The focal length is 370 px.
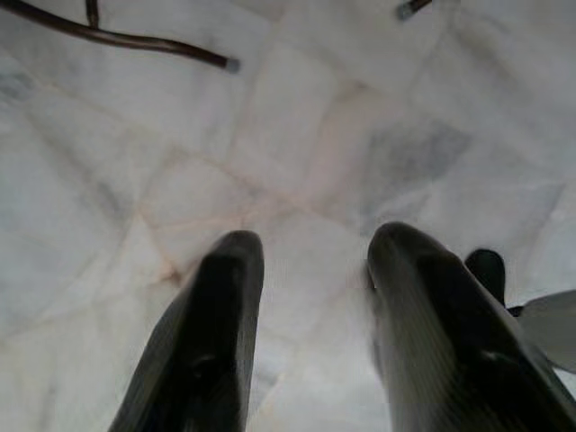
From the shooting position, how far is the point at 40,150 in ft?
2.55

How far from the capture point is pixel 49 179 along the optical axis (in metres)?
0.75

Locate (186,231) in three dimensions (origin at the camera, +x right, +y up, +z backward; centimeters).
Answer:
(-20.0, -2.7, -68.6)

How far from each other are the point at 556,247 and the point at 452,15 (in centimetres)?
46.2

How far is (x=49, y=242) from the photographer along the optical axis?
0.73 metres

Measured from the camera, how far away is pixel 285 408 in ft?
2.18

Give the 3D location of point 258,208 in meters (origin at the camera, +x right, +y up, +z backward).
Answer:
(-0.064, 0.017, -0.680)

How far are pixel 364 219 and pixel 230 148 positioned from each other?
0.28 meters

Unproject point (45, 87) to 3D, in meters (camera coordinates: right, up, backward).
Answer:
(-0.555, 0.292, -0.807)

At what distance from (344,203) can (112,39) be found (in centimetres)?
50.0

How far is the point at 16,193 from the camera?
0.77 meters

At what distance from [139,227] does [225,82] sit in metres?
0.32

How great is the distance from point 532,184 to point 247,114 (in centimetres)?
53.1

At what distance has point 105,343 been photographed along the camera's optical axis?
689 mm

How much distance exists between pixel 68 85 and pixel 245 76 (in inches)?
16.45

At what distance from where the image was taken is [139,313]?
68.6cm

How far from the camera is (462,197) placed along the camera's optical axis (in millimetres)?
652

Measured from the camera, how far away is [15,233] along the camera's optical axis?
0.75 metres
